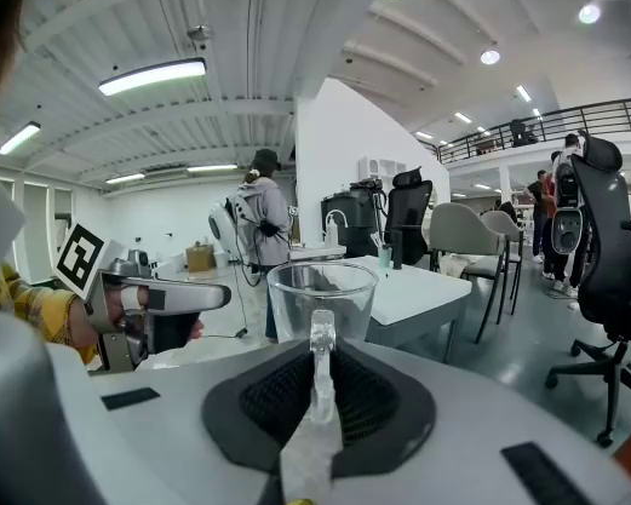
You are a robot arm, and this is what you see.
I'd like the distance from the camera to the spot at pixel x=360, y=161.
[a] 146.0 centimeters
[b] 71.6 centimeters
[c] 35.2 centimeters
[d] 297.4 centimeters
[d]
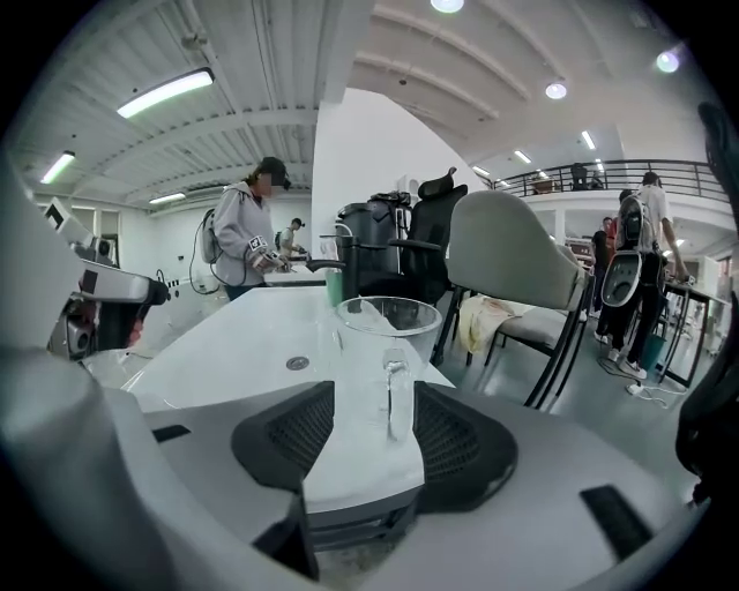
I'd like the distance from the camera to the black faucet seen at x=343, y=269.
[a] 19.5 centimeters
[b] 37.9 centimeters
[b]
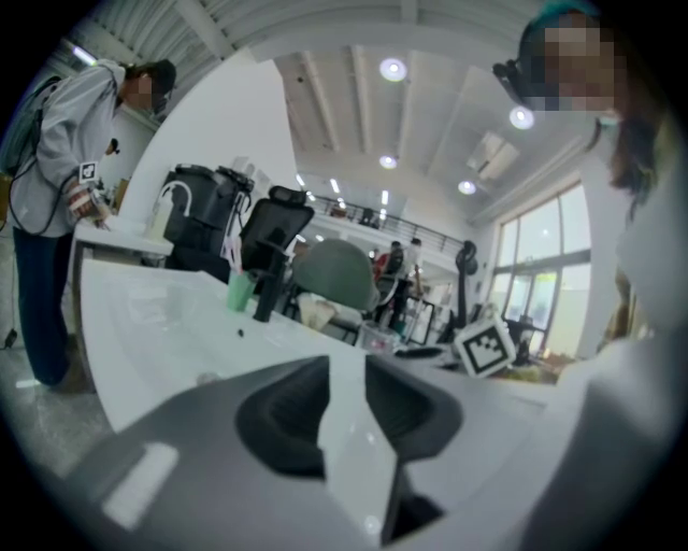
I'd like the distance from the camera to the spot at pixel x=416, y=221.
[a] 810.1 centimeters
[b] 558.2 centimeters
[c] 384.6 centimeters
[b]
